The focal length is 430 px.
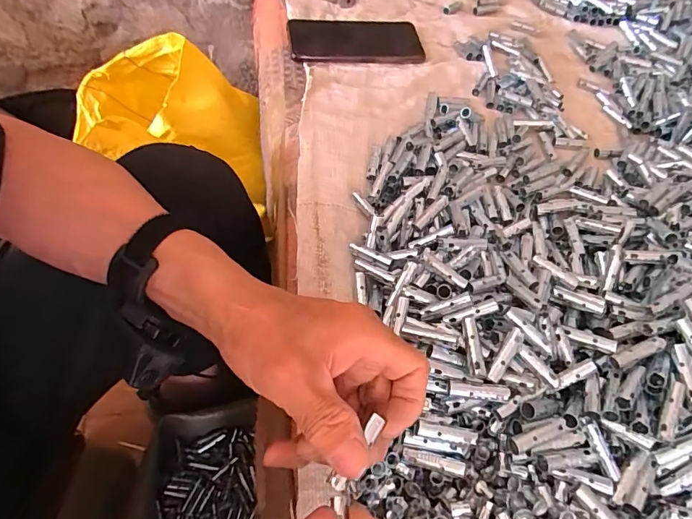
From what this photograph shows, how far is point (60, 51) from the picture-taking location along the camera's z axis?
2.632 feet

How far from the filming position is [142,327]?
283 millimetres

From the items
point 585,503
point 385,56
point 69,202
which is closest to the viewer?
point 585,503

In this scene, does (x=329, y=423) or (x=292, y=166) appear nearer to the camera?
(x=329, y=423)

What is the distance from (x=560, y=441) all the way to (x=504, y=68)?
0.442 meters

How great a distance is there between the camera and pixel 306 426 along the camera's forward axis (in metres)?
0.213

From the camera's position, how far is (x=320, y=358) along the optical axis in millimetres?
223

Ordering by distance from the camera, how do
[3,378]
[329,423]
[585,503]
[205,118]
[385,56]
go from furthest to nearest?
[205,118], [385,56], [3,378], [585,503], [329,423]

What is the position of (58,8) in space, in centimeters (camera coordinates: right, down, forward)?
(-48.0, -42.3, 73.3)

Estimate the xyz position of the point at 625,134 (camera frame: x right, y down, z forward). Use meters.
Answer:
(0.334, -0.150, 0.487)

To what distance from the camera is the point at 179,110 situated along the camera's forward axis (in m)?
0.558

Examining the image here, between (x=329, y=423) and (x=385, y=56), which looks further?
(x=385, y=56)

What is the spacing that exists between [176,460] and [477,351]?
1.677 feet

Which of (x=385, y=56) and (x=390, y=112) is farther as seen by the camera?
(x=385, y=56)

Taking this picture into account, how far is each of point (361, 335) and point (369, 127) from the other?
0.274 meters

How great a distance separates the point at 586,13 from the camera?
1.965 ft

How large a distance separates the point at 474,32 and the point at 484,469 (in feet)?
1.797

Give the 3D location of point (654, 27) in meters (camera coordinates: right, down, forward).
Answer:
(0.444, -0.335, 0.581)

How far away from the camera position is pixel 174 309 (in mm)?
270

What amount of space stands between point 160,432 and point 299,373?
0.450 m

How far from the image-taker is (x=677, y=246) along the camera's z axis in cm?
34.5

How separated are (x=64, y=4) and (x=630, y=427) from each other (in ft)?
3.154

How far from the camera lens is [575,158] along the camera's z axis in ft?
1.494
